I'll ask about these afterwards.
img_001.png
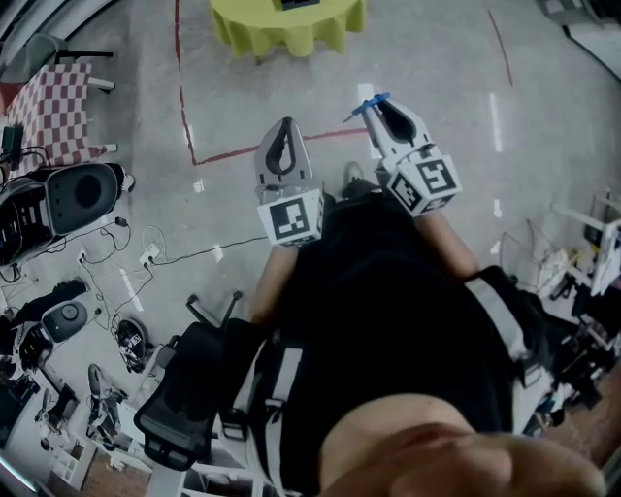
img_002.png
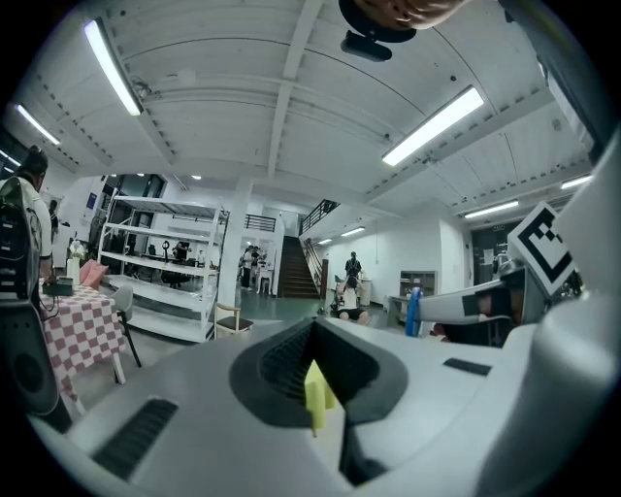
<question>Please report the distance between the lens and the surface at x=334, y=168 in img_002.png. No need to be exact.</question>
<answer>2.2 metres</answer>
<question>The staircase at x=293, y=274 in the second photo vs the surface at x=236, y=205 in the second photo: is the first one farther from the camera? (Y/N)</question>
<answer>Y</answer>
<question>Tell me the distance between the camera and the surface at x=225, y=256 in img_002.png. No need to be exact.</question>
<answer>2.0 metres</answer>
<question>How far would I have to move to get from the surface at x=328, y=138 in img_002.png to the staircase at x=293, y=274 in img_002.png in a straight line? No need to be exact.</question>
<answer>3.6 metres</answer>
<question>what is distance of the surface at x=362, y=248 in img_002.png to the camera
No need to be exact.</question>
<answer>4.6 metres</answer>
